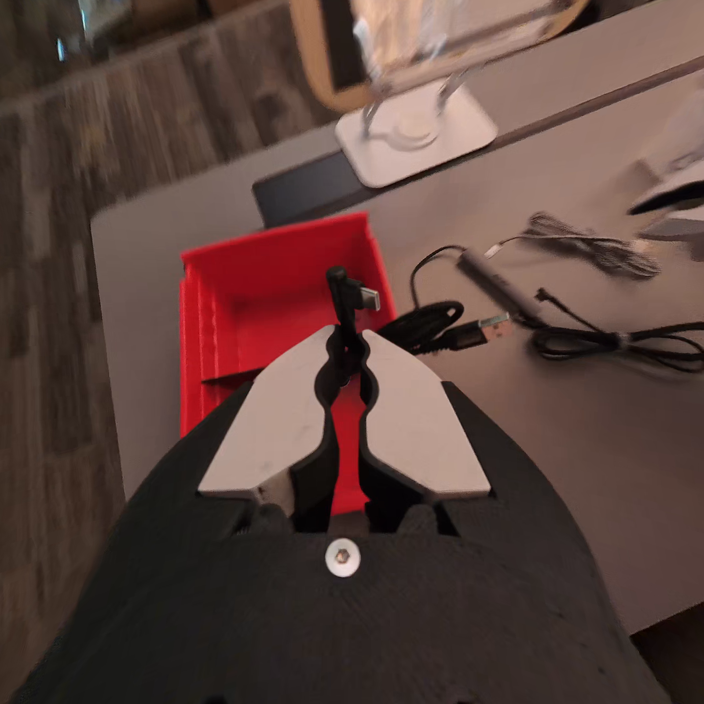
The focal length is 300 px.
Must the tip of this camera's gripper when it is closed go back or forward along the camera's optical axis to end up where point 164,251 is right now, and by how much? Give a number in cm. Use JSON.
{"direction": "forward", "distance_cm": 31.7}

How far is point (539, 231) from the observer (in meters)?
0.412

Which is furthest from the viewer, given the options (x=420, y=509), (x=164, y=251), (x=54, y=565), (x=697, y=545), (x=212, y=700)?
(x=54, y=565)

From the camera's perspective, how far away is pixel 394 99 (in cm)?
50.7

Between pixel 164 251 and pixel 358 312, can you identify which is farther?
pixel 164 251

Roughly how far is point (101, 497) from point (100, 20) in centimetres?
278.3

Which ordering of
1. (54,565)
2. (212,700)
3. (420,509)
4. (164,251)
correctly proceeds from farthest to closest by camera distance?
(54,565), (164,251), (420,509), (212,700)

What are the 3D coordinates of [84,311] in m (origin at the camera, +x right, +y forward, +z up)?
(-1.206, 1.331, 0.181)

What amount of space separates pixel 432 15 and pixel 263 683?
0.479 m

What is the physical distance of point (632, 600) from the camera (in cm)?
28.1

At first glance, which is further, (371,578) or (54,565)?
(54,565)

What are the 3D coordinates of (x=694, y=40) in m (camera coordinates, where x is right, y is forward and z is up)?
(0.571, 0.493, 0.520)

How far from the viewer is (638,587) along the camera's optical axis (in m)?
0.283

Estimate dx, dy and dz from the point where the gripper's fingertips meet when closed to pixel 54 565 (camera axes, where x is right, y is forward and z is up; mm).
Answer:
(-1031, 879, -749)

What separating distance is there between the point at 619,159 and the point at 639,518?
48.5 centimetres

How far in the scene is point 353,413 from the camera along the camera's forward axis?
35.7cm

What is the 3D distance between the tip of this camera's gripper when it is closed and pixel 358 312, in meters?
0.241

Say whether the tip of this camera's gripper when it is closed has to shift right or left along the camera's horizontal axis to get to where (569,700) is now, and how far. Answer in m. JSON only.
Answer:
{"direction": "right", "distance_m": 0.027}

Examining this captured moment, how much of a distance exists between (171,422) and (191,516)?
0.376 meters

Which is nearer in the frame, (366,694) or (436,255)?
(366,694)

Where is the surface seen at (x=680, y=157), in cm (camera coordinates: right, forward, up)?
(43.3, 39.0, 25.7)

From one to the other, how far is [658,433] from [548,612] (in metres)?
0.416

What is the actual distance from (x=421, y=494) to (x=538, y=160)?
0.570m

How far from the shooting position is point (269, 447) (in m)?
0.073

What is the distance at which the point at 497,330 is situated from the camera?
0.375m

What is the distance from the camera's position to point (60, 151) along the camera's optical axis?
1.685 meters

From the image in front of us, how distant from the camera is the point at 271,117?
5.205 feet
